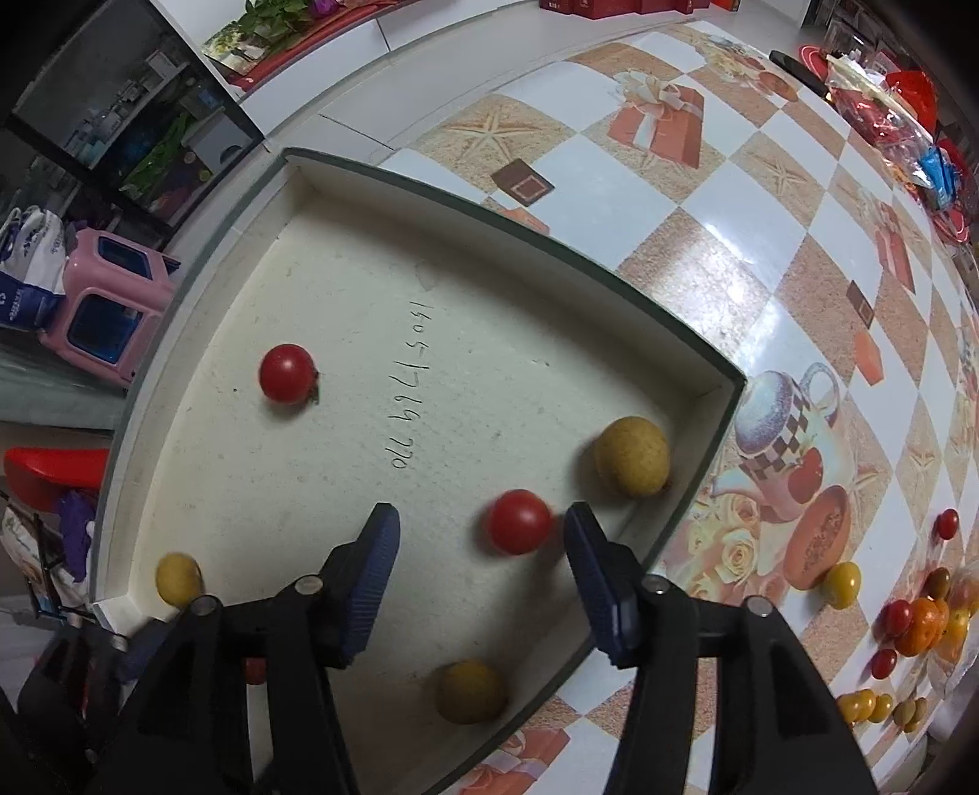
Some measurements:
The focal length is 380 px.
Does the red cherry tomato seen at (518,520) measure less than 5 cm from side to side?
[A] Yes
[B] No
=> A
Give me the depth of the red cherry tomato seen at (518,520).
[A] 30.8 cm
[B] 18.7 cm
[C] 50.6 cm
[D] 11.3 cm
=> D
